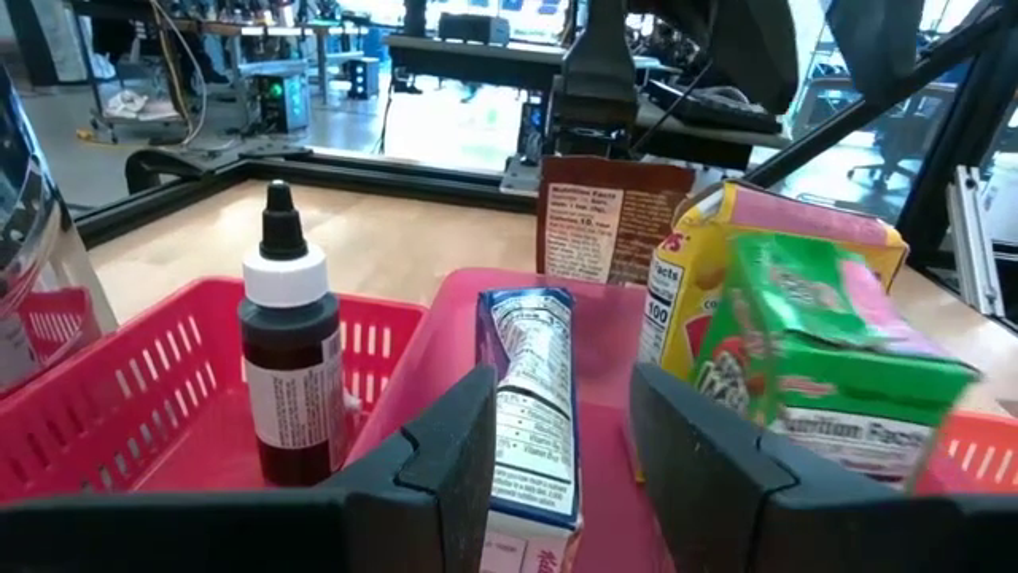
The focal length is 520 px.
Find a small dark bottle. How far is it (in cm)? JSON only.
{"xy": [293, 366], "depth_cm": 18.1}
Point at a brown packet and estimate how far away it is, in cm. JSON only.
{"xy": [613, 215], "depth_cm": 28.1}
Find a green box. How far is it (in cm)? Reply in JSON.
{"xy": [827, 358], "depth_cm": 11.0}
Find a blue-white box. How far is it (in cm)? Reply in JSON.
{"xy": [530, 397], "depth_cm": 14.6}
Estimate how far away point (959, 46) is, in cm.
45.8
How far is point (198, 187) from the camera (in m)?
0.49
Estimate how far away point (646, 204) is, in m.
0.28
